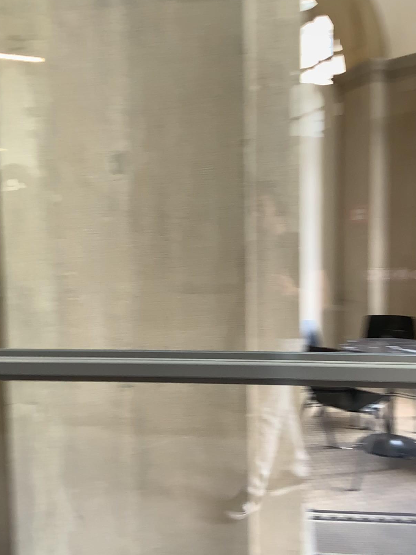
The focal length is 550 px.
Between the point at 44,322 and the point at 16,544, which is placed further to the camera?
the point at 16,544

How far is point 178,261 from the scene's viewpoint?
1772mm

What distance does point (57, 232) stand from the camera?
182 cm

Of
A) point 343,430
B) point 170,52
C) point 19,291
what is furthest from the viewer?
point 343,430

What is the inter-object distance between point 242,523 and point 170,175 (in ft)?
3.82

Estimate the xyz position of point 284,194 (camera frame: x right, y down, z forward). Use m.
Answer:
(0.26, -0.29, 1.89)

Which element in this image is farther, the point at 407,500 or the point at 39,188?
the point at 407,500

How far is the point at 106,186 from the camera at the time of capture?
1.78 m

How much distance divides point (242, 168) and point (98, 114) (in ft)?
1.63

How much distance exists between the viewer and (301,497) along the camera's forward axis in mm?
1962

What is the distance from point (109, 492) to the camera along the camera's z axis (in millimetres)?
1850

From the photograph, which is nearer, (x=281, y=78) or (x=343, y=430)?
(x=281, y=78)

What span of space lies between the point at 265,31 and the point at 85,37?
0.60 meters

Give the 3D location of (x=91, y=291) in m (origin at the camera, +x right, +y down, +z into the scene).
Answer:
(-0.39, 0.05, 1.81)

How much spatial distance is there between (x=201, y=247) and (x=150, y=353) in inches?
19.1

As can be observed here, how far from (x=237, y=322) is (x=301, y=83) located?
842 mm

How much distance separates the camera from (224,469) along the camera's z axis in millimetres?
1795

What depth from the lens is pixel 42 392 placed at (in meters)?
1.87

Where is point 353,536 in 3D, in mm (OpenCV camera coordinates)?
(713, 1268, 2647)

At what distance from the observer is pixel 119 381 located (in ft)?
5.61

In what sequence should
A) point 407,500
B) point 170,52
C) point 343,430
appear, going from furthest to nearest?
1. point 343,430
2. point 407,500
3. point 170,52

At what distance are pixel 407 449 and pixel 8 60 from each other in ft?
10.9

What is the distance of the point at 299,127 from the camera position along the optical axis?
1866 mm
